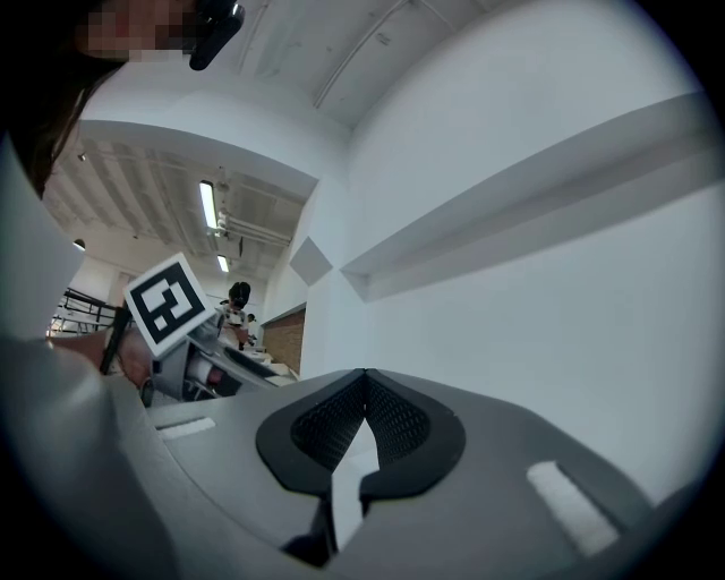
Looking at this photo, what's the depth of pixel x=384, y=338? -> 69.4 centimetres
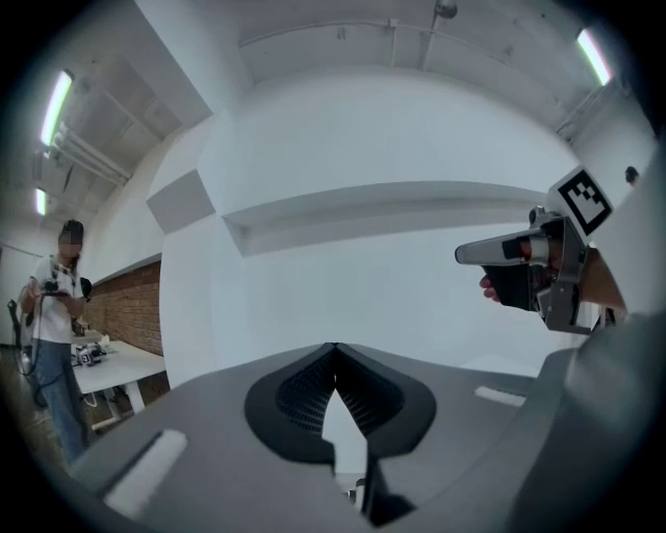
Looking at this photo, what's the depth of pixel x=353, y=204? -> 65.6 centimetres
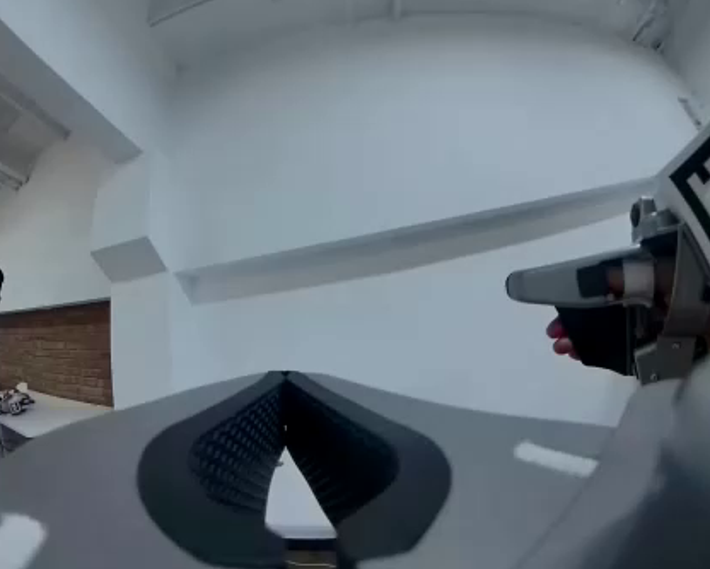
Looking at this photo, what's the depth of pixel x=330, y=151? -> 107.7 centimetres
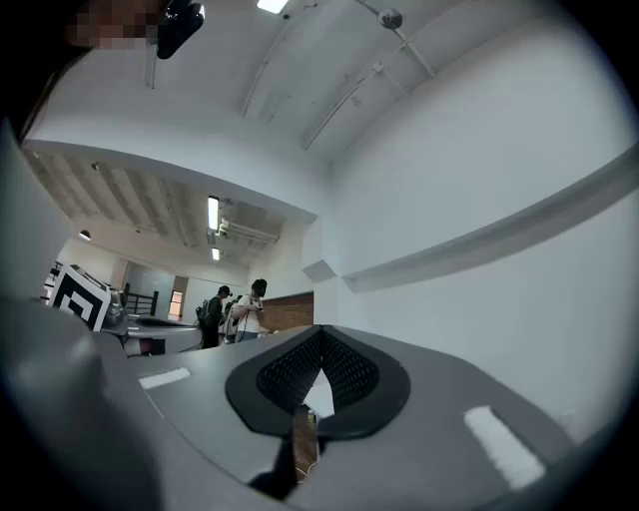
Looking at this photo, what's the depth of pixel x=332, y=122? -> 137.5 centimetres
